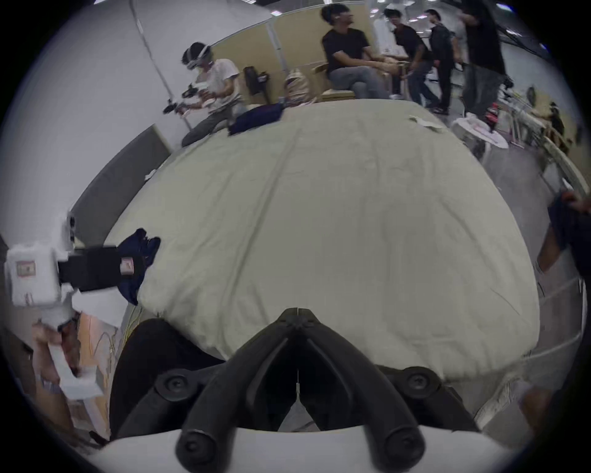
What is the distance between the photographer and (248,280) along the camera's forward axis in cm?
28.2

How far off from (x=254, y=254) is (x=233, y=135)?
828 millimetres

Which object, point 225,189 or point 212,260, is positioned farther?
point 225,189

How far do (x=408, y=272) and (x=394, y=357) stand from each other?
4.67 inches

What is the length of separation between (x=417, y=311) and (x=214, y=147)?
3.378ft

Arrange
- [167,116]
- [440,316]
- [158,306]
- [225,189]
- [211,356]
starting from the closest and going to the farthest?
[440,316] → [211,356] → [158,306] → [225,189] → [167,116]

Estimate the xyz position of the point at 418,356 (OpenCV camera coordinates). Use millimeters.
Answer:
(154, 150, 148)

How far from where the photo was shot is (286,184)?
400mm

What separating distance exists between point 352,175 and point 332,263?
0.214 m

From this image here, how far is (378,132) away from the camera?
454mm

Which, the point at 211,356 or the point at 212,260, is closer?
the point at 211,356

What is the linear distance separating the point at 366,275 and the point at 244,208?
0.297 meters

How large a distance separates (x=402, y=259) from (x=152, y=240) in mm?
629

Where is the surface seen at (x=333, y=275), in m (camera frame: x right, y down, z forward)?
(0.055, 0.056, 0.248)

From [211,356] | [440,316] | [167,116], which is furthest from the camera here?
[167,116]

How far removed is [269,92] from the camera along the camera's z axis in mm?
1521

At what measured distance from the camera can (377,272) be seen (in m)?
0.230

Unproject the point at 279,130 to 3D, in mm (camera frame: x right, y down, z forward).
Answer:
(-68, -450, 651)

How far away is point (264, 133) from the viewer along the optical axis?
2.215 feet

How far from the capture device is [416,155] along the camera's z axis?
351 millimetres

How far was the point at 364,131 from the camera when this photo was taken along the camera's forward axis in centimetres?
47.4

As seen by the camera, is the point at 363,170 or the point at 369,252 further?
the point at 363,170

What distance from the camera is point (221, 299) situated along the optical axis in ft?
0.894
